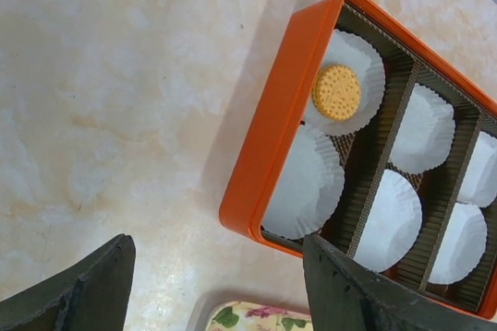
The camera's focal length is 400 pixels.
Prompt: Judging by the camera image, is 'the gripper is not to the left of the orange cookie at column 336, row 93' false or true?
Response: false

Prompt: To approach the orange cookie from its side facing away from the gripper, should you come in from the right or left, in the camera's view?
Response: right

